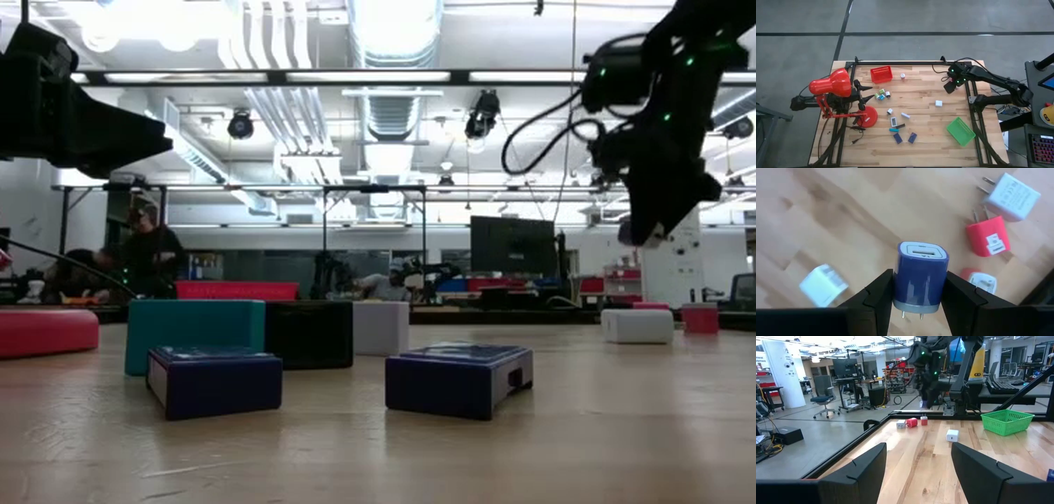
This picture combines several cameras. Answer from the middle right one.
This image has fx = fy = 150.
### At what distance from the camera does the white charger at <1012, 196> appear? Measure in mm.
168 mm

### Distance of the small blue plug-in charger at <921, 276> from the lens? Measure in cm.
8 cm

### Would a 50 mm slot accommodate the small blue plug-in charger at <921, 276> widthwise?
yes

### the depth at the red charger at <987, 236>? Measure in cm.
16 cm

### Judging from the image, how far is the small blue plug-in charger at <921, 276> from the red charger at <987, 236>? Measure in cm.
12 cm

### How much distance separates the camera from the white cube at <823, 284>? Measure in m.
0.19 m

